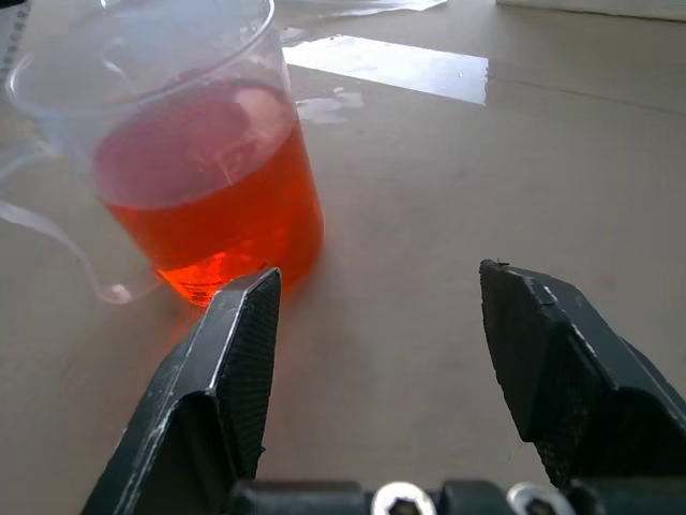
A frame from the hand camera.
Q1. How far is pixel x=223, y=407 from where the picture was taken?
1) 100 millimetres
2) 38 millimetres
3) 62 millimetres
A1. 3) 62 millimetres

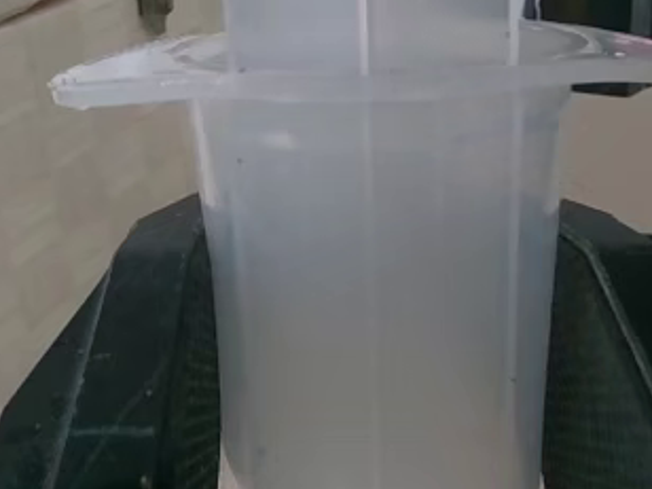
Q2. How far is pixel x=244, y=229 from where the picture was taken?
1) 117 millimetres
2) 80 millimetres
3) 170 millimetres
A2. 2) 80 millimetres

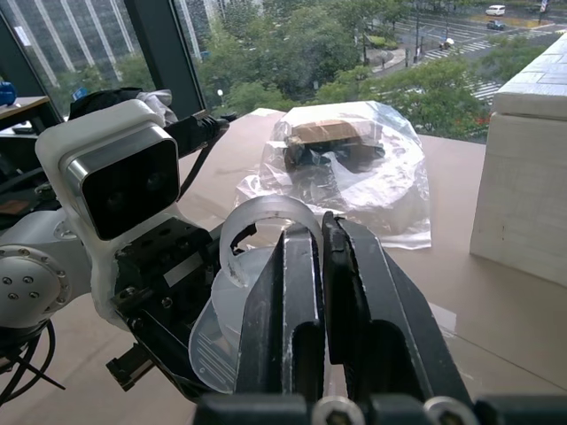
Q3. How far is pixel x=171, y=288 from where the picture was taken?
1) 154 millimetres
2) 75 millimetres
A3. 1) 154 millimetres

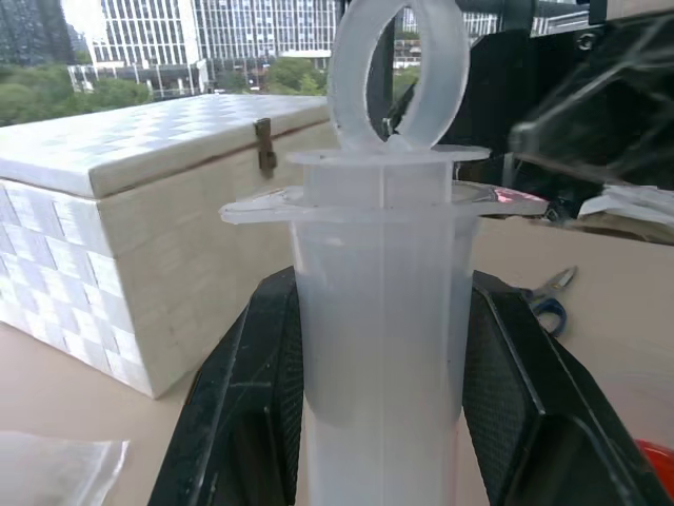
Q4. How far is pixel x=473, y=218 from where the picture was taken?
1) 299 millimetres
2) 150 millimetres
3) 75 millimetres
4) 37 millimetres
A4. 3) 75 millimetres

